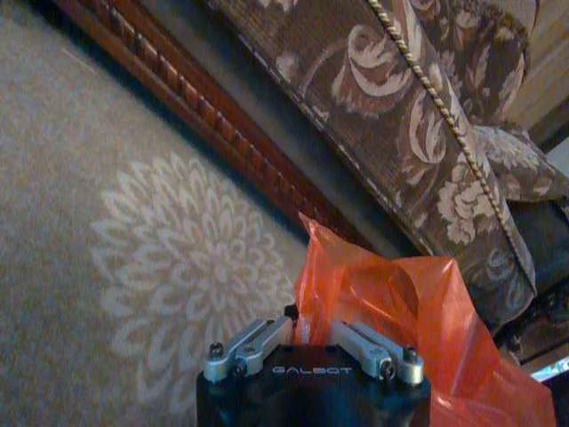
Prompt: Hey, which is nearer the camera, pixel <220, 234> or pixel <457, 329>?
Response: pixel <457, 329>

Prompt: If you stretched a string from pixel <220, 234> straight to pixel <353, 35>, how long would it be (millimetres)? Leave out the unit.
Response: 377

Prompt: How much farther from the viewer is pixel <295, 143> than pixel <353, 35> (millimetres)? Leave out the unit.
Response: 174

